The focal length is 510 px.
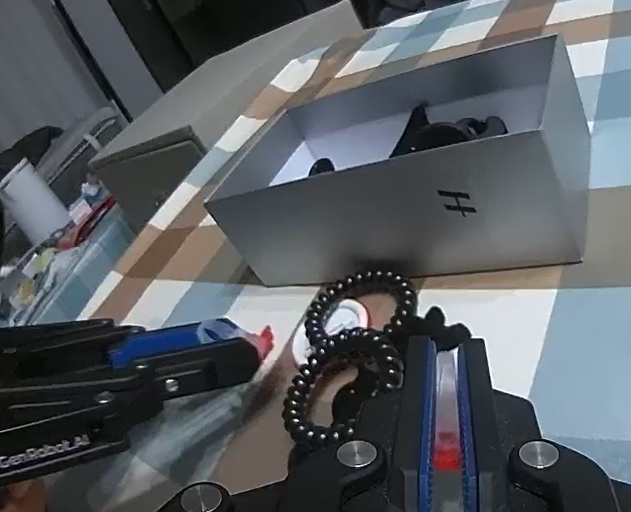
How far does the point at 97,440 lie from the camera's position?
144mm

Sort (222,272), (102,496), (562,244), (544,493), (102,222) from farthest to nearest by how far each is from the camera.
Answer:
(102,222), (222,272), (102,496), (562,244), (544,493)

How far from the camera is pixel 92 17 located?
2702 mm

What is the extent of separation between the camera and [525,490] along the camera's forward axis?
7.1cm

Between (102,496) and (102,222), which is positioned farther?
(102,222)

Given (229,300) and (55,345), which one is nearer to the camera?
(55,345)

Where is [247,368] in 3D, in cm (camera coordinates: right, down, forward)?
(-2.9, 4.5, 20.1)

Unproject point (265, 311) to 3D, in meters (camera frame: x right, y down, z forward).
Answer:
(-0.028, 0.031, 0.281)

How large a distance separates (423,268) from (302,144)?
0.14 metres

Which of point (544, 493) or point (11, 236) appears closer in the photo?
point (544, 493)

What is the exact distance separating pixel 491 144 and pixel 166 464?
21.0cm

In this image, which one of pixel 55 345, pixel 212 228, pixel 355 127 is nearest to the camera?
pixel 55 345

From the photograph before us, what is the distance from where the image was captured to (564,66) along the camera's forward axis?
7.68 inches

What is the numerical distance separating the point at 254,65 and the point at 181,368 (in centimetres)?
54.6

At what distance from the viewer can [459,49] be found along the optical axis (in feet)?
1.43

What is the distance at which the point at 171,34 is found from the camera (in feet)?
8.27

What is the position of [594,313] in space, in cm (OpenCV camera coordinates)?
(9.9, 2.3, 16.2)

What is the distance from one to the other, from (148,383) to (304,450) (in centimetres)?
6.1

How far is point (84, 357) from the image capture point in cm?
21.3

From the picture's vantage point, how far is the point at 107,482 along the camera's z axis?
0.813 feet

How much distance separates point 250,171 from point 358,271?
9.5 centimetres

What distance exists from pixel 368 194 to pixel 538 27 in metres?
0.31

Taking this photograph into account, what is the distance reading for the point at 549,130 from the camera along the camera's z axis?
161mm
